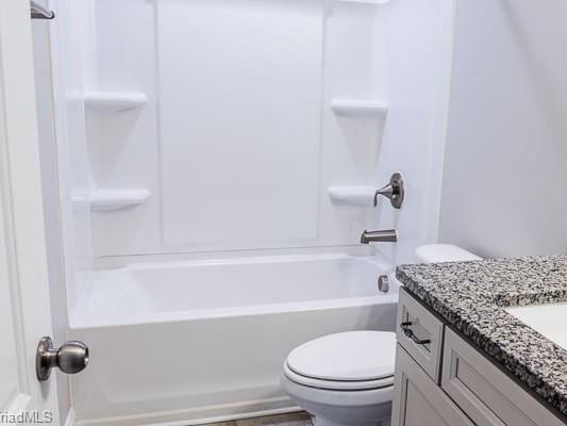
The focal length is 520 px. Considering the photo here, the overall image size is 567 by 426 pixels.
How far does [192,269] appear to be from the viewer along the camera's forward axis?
2.83 metres

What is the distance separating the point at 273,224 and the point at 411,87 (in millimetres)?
1057

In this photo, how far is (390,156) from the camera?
2.83 metres

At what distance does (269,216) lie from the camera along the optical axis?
2.96 m

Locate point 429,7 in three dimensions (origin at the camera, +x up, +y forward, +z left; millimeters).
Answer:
(938, 2358, -668)

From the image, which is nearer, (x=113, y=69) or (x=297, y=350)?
(x=297, y=350)

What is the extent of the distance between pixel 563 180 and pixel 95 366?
1.84 metres

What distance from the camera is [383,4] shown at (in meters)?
2.85

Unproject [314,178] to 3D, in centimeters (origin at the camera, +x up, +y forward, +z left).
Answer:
(20, 299, -18)

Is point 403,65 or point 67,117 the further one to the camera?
point 403,65

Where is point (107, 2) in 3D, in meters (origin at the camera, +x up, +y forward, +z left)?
(1.03, 2.55, 0.86)

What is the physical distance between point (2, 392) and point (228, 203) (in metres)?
2.21

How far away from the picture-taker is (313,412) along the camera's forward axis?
182 centimetres

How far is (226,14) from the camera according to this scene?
2.69 metres

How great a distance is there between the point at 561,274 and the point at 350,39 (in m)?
1.95

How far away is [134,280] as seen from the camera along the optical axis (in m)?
2.73

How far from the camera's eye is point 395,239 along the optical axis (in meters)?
2.72

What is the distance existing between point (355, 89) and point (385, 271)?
104 centimetres

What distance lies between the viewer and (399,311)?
1.38 metres

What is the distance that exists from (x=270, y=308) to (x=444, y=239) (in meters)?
0.83

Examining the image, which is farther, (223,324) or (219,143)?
(219,143)
